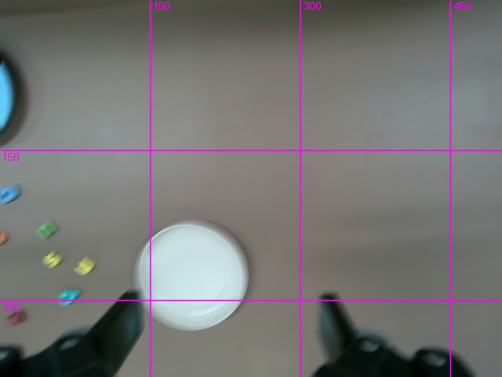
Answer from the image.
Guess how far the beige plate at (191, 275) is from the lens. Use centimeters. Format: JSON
{"estimate_cm": 56.7}
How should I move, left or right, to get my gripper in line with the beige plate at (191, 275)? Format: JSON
{"estimate": "left"}
